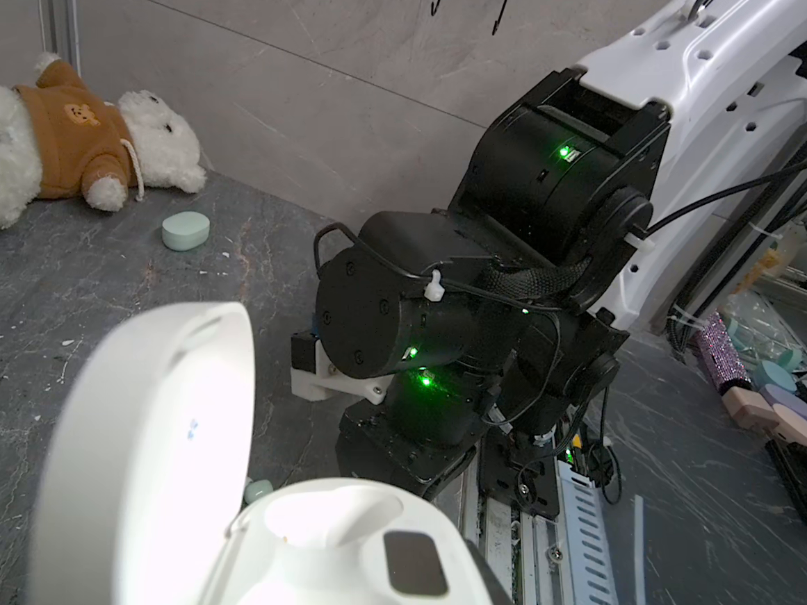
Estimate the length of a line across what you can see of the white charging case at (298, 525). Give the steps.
Actual size ≈ 6.4 cm
Edges: (33, 524), (454, 526)
Size in the image = sqrt((454 - 33)^2 + (526 - 524)^2) = 421 px
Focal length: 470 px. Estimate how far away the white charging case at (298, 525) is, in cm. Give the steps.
Depth = focal length * actual size / size in the image = 470 * 6.4 / 421 = 7.1 cm
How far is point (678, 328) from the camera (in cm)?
67.9
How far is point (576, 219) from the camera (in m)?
0.209
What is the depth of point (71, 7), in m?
0.709
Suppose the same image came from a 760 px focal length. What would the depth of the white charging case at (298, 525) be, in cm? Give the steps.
Depth = focal length * actual size / size in the image = 760 * 6.4 / 421 = 11.6 cm
